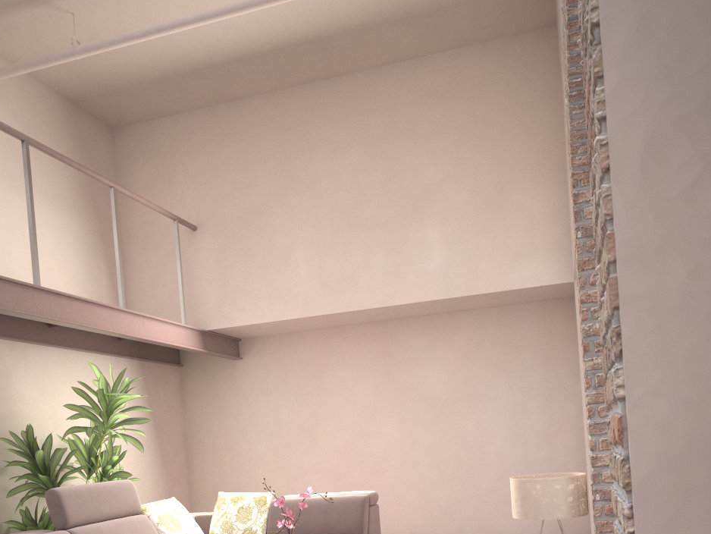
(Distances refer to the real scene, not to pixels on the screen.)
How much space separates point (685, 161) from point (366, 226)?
16.7ft

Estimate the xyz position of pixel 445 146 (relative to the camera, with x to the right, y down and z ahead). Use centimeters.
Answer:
(75, -97, 618)

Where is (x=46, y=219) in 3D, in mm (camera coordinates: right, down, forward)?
(-2538, -359, 6038)

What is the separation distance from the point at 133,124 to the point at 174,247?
49.6 inches

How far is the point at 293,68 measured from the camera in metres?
6.45

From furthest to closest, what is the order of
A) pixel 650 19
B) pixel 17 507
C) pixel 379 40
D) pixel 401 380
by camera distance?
pixel 401 380 > pixel 379 40 > pixel 17 507 > pixel 650 19

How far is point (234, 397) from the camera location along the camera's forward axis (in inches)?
277

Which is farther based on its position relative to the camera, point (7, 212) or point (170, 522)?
point (7, 212)

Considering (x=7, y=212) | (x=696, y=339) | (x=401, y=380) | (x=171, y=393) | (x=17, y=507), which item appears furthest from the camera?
(x=171, y=393)

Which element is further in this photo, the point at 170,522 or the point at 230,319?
the point at 230,319

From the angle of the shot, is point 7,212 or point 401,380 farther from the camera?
point 401,380

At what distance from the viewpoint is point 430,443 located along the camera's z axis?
6327 millimetres

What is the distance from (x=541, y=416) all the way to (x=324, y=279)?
7.56 feet

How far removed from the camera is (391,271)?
20.0 ft

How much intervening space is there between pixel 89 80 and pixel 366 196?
2.47 m

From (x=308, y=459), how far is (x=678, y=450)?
590cm

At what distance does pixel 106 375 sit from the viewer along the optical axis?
242 inches

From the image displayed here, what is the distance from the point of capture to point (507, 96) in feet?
20.0

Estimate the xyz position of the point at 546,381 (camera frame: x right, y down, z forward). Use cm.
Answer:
(173, 100, 614)

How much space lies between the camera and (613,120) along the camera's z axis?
1219 mm

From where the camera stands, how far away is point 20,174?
5882 millimetres

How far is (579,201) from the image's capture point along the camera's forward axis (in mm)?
3418

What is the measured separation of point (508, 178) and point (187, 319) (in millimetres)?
3132
